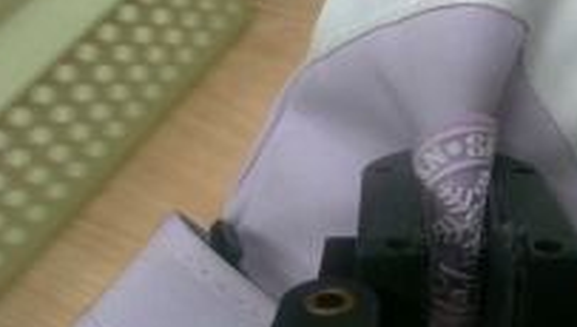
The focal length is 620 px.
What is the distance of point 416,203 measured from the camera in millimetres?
87

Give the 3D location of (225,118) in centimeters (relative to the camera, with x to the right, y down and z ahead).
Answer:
(-3.4, -2.6, 37.0)

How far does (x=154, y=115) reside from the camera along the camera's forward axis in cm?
37.8

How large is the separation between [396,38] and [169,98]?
29.5cm

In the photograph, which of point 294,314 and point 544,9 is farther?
point 544,9

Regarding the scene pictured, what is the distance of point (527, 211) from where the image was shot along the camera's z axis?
0.262 ft

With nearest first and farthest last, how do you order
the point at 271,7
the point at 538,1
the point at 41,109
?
the point at 538,1 → the point at 41,109 → the point at 271,7

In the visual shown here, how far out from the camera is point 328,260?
0.283 feet

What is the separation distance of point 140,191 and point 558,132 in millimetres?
286

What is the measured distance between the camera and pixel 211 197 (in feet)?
1.117

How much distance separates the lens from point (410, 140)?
0.356 ft

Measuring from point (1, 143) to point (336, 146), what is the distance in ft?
0.766

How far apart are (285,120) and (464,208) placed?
0.188 ft

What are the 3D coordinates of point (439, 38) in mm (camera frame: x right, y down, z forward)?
(24, -19, 94)

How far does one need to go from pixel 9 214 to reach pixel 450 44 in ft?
0.948

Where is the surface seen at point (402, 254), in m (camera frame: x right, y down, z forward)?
(0.014, 0.011, 0.074)

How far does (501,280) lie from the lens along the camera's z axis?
7.8 centimetres

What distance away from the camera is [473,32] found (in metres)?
0.092

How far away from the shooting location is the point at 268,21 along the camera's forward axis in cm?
40.9

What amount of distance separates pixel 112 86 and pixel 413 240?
0.295m

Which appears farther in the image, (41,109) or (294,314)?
(41,109)

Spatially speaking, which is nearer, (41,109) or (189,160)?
(41,109)

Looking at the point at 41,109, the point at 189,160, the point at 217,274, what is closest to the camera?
the point at 217,274
